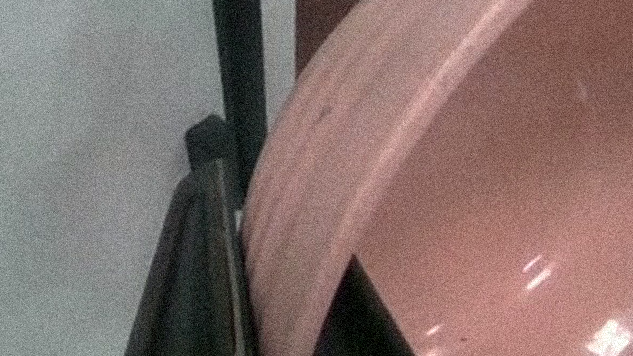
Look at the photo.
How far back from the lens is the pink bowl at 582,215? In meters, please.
0.169 m
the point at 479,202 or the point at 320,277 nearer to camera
the point at 320,277
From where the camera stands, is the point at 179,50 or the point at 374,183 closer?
the point at 374,183
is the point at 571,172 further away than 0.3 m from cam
no
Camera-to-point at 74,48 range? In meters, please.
0.160 m
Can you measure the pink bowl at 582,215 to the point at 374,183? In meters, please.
0.108 m
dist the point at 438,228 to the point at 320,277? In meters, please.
0.087 m
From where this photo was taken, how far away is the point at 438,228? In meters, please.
0.160 m
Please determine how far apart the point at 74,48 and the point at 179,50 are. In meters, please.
0.033 m
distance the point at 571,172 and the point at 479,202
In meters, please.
0.021 m
